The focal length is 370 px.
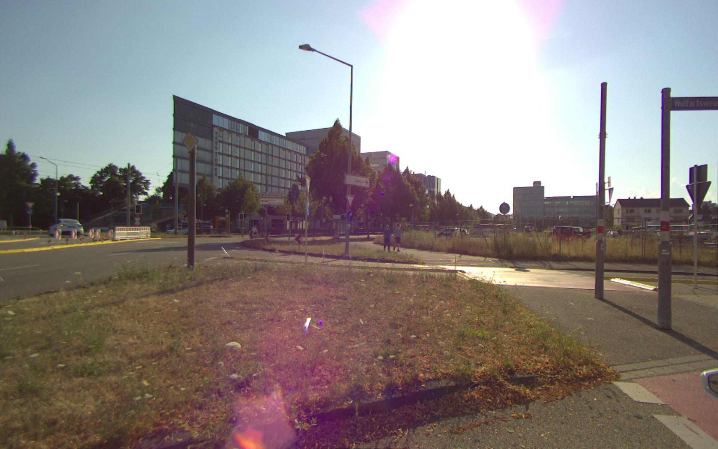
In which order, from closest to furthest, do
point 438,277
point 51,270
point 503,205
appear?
1. point 438,277
2. point 51,270
3. point 503,205

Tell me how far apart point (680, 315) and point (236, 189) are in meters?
81.1

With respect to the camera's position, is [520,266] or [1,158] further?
[1,158]

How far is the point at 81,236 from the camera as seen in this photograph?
22.0 metres

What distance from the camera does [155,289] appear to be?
6844 millimetres

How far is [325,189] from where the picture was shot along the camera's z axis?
1757 inches

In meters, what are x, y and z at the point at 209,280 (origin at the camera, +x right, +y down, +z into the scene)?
(-3.21, 1.08, 7.77)

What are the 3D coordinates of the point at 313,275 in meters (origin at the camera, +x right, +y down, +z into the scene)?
(-1.16, 1.10, 8.77)

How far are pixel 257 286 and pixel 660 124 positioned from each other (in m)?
7.32

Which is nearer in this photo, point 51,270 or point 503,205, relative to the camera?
point 51,270

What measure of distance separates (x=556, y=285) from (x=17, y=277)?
1274 centimetres

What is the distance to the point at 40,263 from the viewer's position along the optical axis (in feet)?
35.0

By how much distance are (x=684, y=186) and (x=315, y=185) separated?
38.2 meters

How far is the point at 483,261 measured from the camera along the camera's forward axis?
16.1 metres

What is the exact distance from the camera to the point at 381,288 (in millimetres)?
7302

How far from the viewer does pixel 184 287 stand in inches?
272

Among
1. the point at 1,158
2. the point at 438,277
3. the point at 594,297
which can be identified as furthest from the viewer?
the point at 1,158

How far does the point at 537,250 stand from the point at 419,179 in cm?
5769

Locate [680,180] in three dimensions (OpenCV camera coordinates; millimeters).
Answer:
(9102, -1287, 10501)

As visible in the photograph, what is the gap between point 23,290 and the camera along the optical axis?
712 cm

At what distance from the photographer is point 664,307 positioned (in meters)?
6.91

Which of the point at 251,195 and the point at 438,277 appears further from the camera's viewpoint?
the point at 251,195

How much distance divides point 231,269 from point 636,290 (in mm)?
9478
